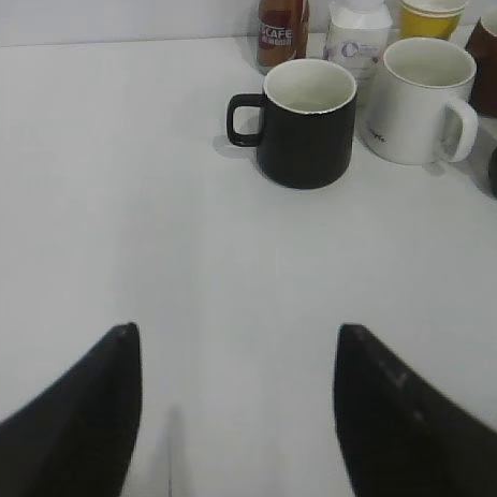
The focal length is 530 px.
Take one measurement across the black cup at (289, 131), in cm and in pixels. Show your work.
True span ~ 11.6 cm
Edge pixels: (284, 185), (296, 60)
Apparent span = sqrt((296 - 284)**2 + (185 - 60)**2) = 126 px
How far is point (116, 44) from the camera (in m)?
0.673
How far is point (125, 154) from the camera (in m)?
0.527
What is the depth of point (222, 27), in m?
0.672
